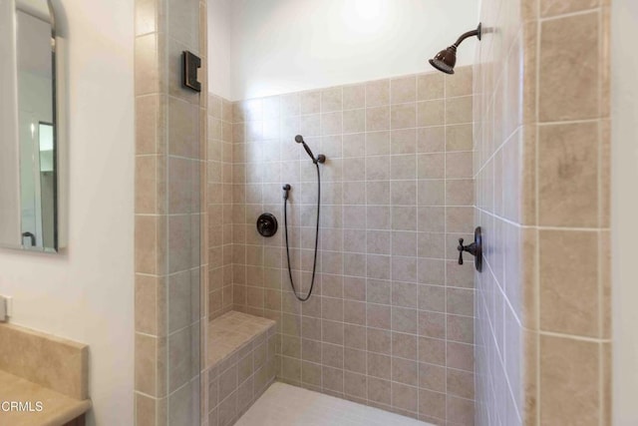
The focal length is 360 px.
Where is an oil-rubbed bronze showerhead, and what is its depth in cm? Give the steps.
Pixel: (451, 54)
Edges: (437, 69), (479, 25)
Size in pixels = √((479 − 437)² + (69 − 25)²) = 61 px
Physical size ≈ 24.2 cm
Depth = focal length × physical size / size in pixels = 360 × 24.2 / 61 = 142.8 cm
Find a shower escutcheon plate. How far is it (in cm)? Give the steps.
Pixel: (473, 249)
Edges: (477, 269), (478, 226)
Size in pixels = √((478 − 477)² + (269 − 226)²) = 43 px
Physical size ≈ 16.3 cm
Depth = focal length × physical size / size in pixels = 360 × 16.3 / 43 = 136.5 cm
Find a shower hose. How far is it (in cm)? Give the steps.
Pixel: (316, 240)
Edges: (299, 299), (315, 163)
Size in pixels = √((315 − 299)² + (299 − 163)²) = 137 px
Physical size ≈ 87.1 cm
Depth = focal length × physical size / size in pixels = 360 × 87.1 / 137 = 228.9 cm
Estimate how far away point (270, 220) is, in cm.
231.6
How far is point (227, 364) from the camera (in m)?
1.942
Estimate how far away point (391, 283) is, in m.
2.030
